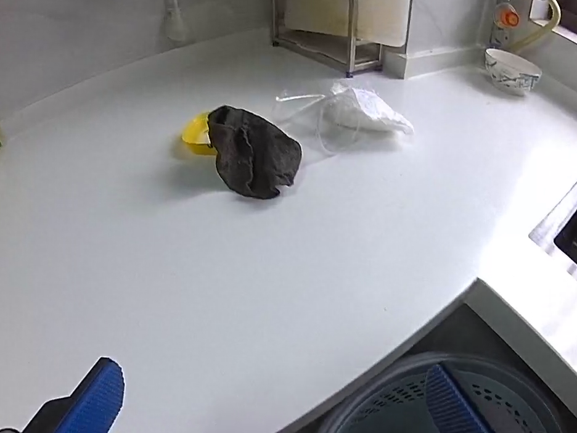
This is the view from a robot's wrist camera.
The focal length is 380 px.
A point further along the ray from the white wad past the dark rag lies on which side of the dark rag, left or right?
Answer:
left
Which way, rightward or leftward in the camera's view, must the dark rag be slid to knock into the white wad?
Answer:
rightward
